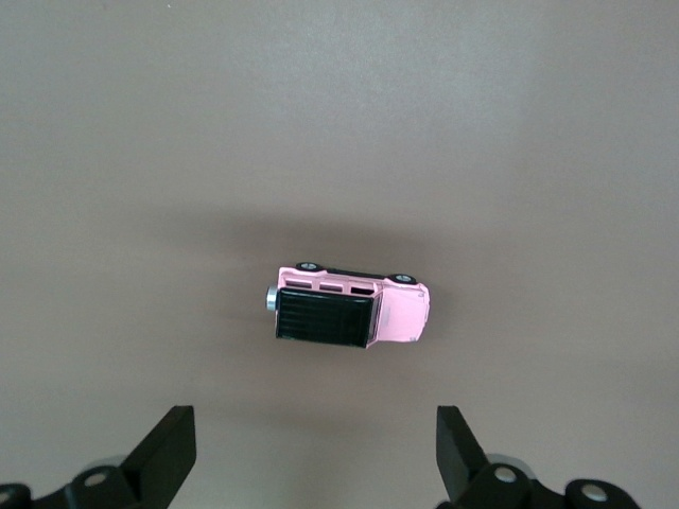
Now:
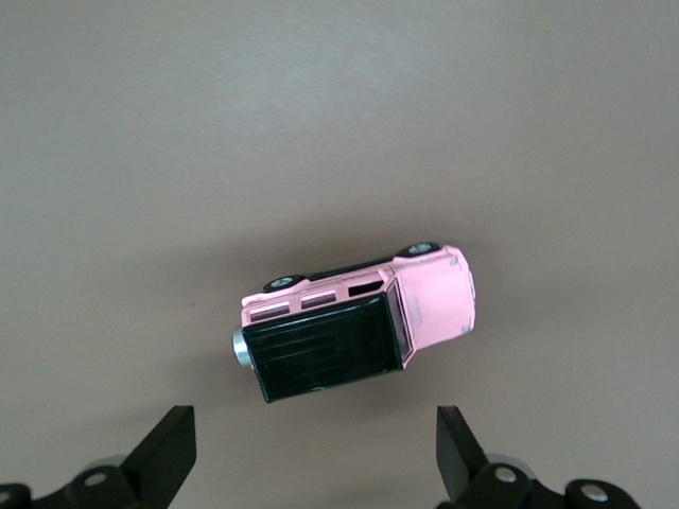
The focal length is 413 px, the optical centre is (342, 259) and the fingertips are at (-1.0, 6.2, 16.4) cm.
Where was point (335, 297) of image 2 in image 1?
[342, 290]
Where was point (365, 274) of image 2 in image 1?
[364, 281]
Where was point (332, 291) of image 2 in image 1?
[341, 285]
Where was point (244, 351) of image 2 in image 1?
[273, 301]
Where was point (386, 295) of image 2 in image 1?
[373, 300]
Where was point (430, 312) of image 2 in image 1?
[394, 320]
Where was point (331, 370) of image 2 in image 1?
[323, 333]
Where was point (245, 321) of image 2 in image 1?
[281, 283]
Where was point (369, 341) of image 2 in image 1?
[352, 324]
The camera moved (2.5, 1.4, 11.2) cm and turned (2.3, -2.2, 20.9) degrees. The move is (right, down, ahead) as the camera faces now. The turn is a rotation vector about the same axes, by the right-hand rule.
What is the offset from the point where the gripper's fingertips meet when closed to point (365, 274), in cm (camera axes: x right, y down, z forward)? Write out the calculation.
Match in image 1: (364, 281)
Lens distortion: small
With the camera's turn undone = (364, 281) rotated by (-2.3, 2.2, -20.9) degrees = (389, 285)
Shift in x = 389 − 365 = 24 px
Pixels from centre = 389 − 342 = 47 px
Depth = (focal length × move right − pixels from centre × move ahead) / shift = (413 × 2.5 − 47 × 11.2) / 24 = (1032.5 − 526.4) / 24 = 506.1 / 24 = 21.1 cm
Right of the camera = (x − centre x) × depth / focal length = (365 − 342) × 21.1 / 413 = 1.2 cm
Down from the camera = (y − centre y) × depth / focal length = (274 − 259) × 21.1 / 413 = 0.8 cm
From the fingertips = (right, down, depth) − fingertips = (1.2, 0.8, 21.1) − (-1.0, 6.2, 16.4) = (2.2, -5.4, 4.7) cm
Between the fingers? no
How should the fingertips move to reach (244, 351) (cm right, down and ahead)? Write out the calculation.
Match in image 1: (273, 301)
Lens distortion: small
With the camera's turn undone = (273, 301) rotated by (-2.3, 2.2, -20.9) degrees = (311, 336)
Shift in x = 311 − 244 = 67 px
Pixels from centre = 311 − 342 = -31 px
Depth = (focal length × move right − pixels from centre × move ahead) / shift = (413 × 2.5 − (-31) × 11.2) / 67 = (1032.5 − (-347.2)) / 67 = 1379.7 / 67 = 20.6 cm
Right of the camera = (x − centre x) × depth / focal length = (244 − 342) × 20.6 / 413 = -4.9 cm
Down from the camera = (y − centre y) × depth / focal length = (351 − 259) × 20.6 / 413 = 4.6 cm
From the fingertips = (right, down, depth) − fingertips = (-4.9, 4.6, 20.6) − (-1.0, 6.2, 16.4) = (-3.9, -1.6, 4.2) cm
Between the fingers? no
